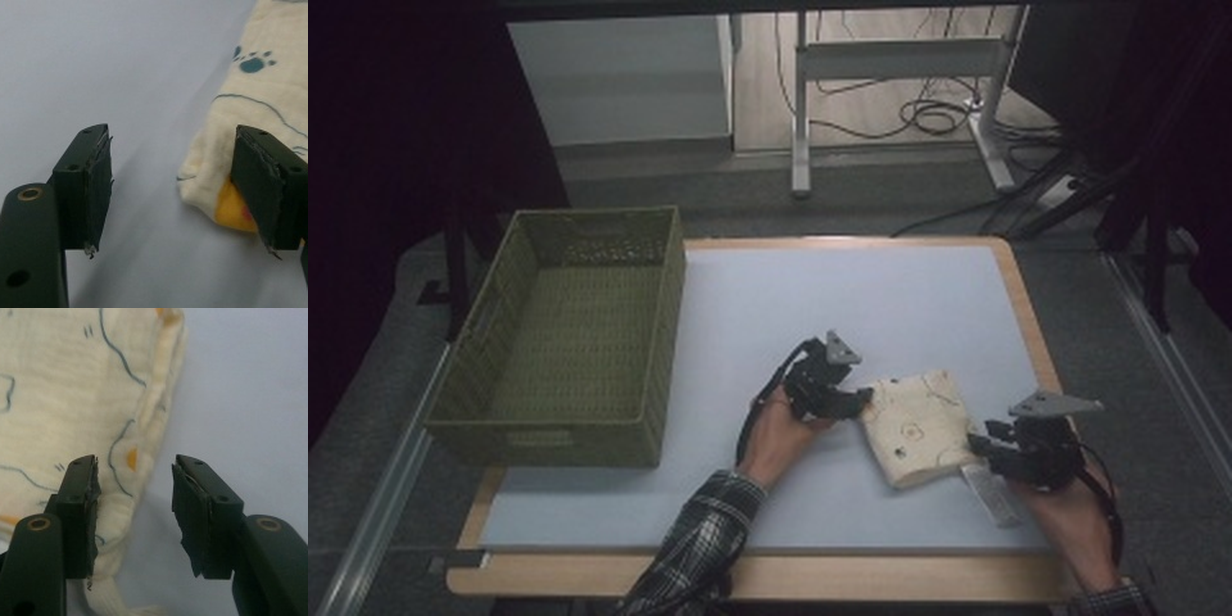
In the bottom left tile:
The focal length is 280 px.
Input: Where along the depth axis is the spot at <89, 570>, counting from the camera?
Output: 2.9 inches
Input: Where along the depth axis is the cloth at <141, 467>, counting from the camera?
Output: 4.5 inches
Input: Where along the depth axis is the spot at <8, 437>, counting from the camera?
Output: 5.4 inches
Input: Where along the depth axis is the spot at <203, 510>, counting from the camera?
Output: 3.0 inches
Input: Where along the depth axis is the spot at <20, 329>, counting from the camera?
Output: 6.7 inches
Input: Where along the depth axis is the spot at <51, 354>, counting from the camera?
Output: 6.4 inches
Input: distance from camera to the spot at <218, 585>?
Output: 4.7 inches
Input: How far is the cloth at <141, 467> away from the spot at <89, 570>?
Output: 1.9 inches
